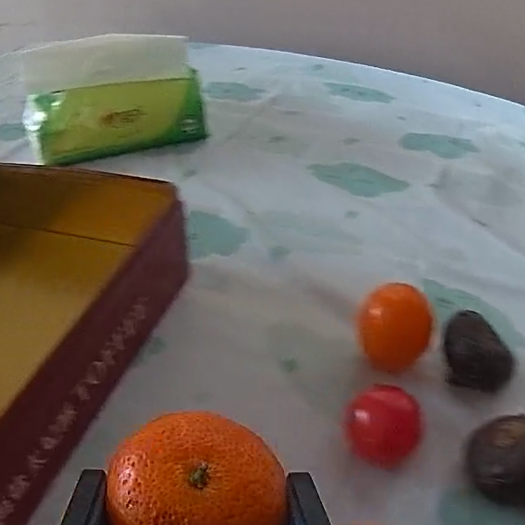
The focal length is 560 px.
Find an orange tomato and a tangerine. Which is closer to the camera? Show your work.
Orange tomato: pixel (394, 322), depth ≈ 22.2 cm
Tangerine: pixel (198, 486), depth ≈ 10.2 cm
Depths: 10.2 < 22.2
Closer: tangerine
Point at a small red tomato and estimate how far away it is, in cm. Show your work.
Position in the image: (384, 416)
Edges: (354, 452), (411, 396)
Span in pixels = √((411 − 354)² + (452 − 396)²) = 80 px
Real span ≈ 3.0 cm
Distance = focal length × real span / span in pixels = 560 × 3.0 / 80 = 21.0 cm
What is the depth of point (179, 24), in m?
0.85
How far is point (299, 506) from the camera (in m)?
0.10
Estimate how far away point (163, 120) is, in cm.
39.9
